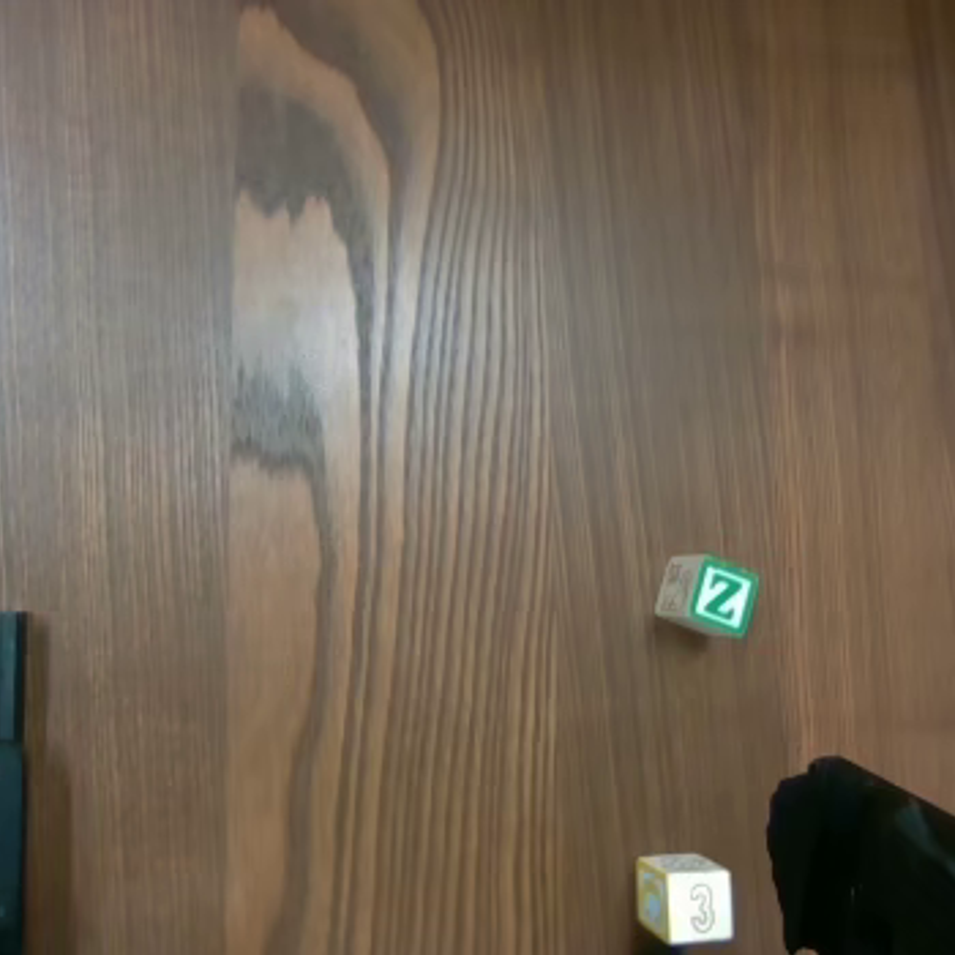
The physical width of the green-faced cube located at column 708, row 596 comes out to 4.0 centimetres.
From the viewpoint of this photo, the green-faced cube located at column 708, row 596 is 39.8 centimetres away.
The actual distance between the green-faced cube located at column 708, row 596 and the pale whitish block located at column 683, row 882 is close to 12.4 centimetres.
